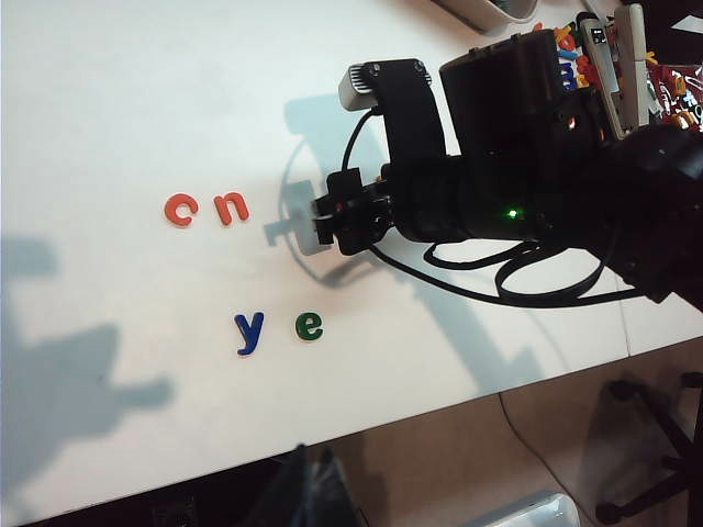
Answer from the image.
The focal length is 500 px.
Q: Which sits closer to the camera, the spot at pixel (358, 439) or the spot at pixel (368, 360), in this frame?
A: The spot at pixel (368, 360)
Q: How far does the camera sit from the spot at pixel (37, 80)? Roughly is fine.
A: 35 cm
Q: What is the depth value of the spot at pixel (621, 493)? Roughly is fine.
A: 167 cm
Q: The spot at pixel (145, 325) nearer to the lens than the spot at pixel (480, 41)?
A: Yes
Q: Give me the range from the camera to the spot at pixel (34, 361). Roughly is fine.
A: 33 cm
